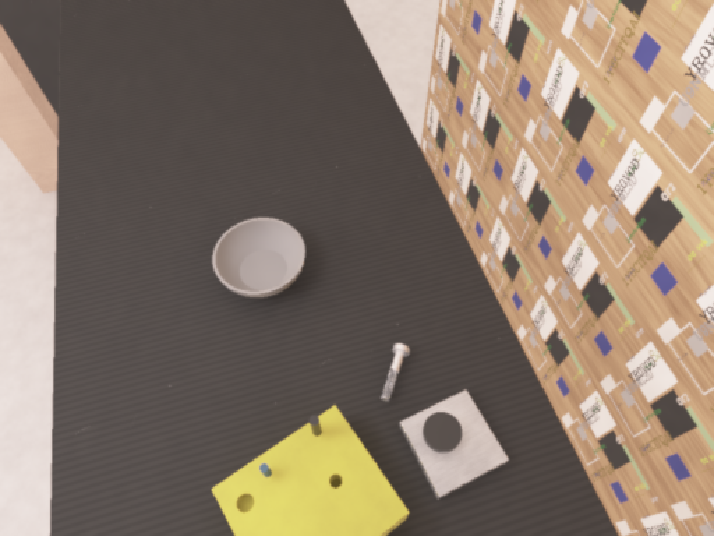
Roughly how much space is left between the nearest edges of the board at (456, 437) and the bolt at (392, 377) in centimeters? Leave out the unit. 2.6
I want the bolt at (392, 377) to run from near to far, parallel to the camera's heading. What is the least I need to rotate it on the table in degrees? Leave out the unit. 20
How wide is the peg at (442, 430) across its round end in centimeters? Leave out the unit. 4.0
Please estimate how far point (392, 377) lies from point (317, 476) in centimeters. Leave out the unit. 13.7
